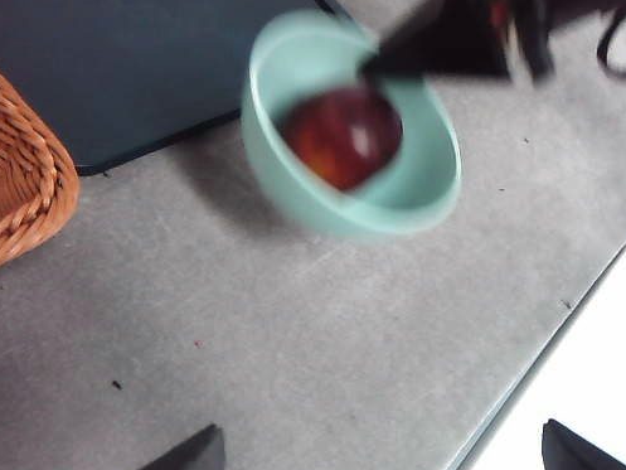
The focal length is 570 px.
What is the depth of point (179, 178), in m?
0.344
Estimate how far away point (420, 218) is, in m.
0.314
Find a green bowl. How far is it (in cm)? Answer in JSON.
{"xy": [413, 200], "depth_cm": 34.3}
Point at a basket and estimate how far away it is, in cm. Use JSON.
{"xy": [18, 187], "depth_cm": 25.3}
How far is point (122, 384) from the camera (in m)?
0.283
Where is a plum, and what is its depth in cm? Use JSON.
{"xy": [345, 135], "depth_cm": 30.9}
